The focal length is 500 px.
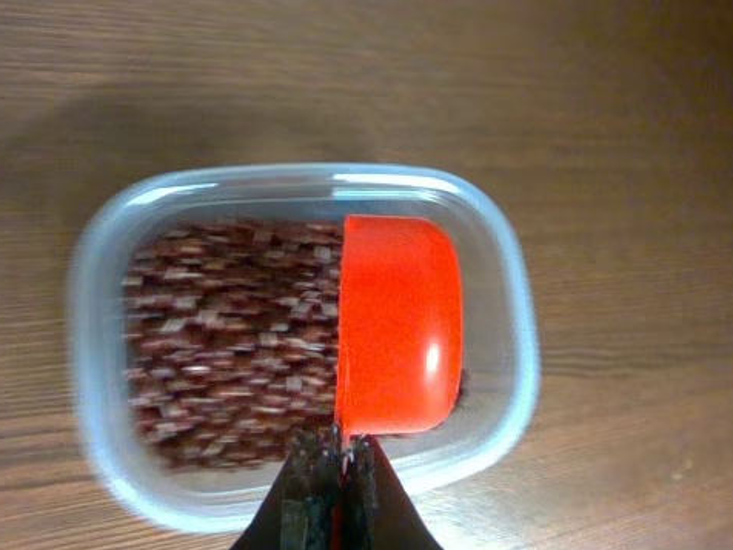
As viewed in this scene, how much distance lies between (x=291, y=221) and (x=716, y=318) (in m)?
0.310

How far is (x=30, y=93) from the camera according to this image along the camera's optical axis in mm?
217

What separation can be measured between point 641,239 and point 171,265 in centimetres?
29.6

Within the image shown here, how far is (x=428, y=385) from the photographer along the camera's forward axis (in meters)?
0.099

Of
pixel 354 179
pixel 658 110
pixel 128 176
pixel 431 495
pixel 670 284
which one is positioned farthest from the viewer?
pixel 658 110

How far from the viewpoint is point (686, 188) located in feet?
1.172

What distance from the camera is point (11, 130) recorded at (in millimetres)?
212

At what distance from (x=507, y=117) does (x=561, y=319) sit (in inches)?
5.00

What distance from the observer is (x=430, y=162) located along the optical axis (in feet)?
0.935

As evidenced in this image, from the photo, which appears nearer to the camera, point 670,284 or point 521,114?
point 521,114

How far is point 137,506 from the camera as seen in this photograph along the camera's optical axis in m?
0.144

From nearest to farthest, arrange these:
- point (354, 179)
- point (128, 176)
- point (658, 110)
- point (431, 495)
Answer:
point (354, 179)
point (128, 176)
point (431, 495)
point (658, 110)

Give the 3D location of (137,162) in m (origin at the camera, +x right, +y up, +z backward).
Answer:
(-0.107, 0.053, -0.229)

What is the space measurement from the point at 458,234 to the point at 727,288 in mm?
255

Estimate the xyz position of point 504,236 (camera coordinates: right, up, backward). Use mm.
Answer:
(55, 16, -204)

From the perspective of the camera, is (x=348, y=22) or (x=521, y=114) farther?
(x=521, y=114)

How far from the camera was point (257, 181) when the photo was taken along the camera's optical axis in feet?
0.565

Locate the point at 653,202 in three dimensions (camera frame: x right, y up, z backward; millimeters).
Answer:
(193, 49, -343)

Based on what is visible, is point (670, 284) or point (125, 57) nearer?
point (125, 57)

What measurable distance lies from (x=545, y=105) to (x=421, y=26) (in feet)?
0.310

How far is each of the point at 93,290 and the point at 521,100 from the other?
273 millimetres

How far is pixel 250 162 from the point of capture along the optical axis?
0.814 ft

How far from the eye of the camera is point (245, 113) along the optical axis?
0.825 ft
